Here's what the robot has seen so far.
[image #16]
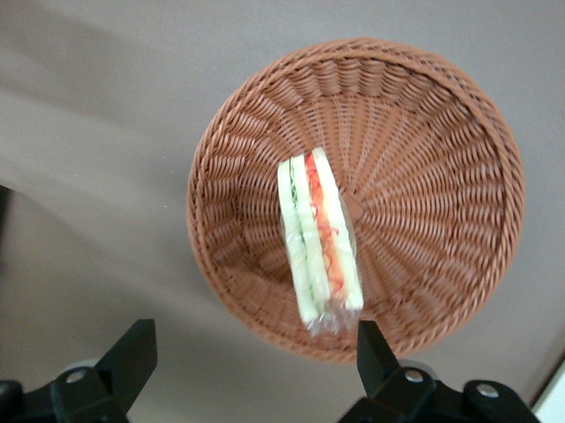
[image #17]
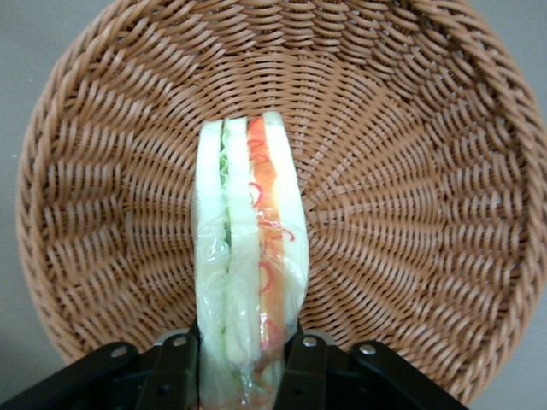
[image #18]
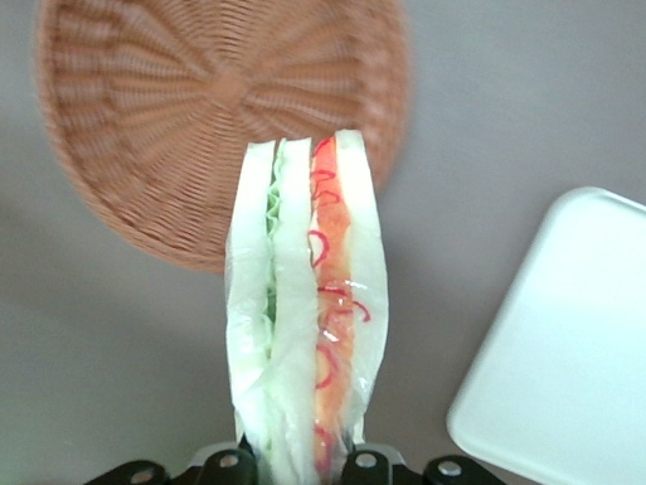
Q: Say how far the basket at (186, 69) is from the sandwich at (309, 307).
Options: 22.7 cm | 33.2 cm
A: 33.2 cm
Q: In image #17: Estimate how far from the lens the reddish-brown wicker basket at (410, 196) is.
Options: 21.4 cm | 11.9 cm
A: 21.4 cm
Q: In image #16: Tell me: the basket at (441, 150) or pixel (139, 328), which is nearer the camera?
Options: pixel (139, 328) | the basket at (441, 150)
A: pixel (139, 328)
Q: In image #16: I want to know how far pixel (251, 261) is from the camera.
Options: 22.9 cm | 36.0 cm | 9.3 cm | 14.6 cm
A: 36.0 cm
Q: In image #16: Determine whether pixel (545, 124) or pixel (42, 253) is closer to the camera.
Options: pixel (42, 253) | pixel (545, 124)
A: pixel (545, 124)
